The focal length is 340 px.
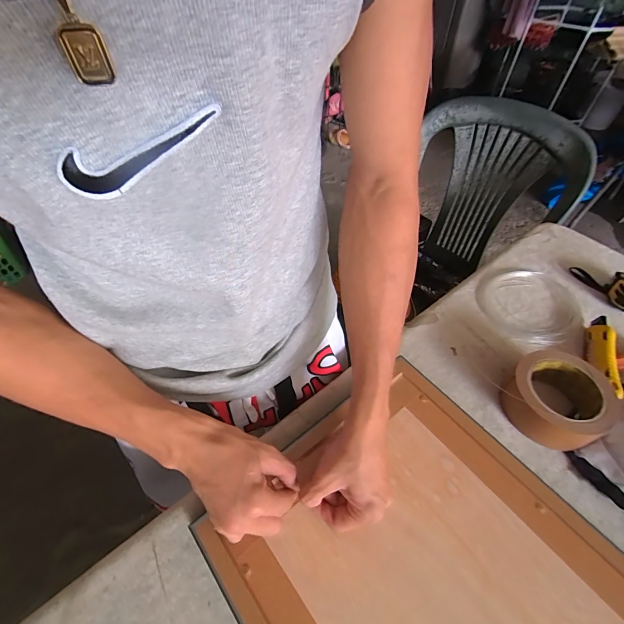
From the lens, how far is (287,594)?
306mm

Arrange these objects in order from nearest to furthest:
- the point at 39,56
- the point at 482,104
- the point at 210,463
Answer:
the point at 39,56, the point at 210,463, the point at 482,104

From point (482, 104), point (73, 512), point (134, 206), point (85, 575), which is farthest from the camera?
point (73, 512)

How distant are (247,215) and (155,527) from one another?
1.090 feet

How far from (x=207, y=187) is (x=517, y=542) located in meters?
0.415

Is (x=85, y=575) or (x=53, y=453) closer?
(x=85, y=575)

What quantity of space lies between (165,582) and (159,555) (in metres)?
0.023

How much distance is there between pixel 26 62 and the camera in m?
0.125

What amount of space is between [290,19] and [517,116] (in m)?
0.971

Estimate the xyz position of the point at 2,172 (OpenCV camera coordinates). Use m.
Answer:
(-0.136, -0.061, 0.151)

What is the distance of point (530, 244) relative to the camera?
66.6 cm

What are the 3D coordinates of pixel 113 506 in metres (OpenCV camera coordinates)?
(-0.600, 0.589, 1.034)

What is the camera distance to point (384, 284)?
0.308m

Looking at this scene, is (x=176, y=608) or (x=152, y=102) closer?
(x=152, y=102)

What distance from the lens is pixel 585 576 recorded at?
317mm

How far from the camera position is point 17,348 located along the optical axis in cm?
26.4

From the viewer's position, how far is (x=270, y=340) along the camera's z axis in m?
0.347

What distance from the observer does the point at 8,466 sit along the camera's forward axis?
110.6 cm

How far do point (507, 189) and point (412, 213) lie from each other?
86.1cm

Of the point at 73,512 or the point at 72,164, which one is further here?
the point at 73,512

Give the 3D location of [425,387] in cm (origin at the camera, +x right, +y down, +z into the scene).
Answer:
(14.4, 9.6, 43.5)

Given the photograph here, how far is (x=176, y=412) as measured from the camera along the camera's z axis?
0.975 ft

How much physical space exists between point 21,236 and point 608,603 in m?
0.602
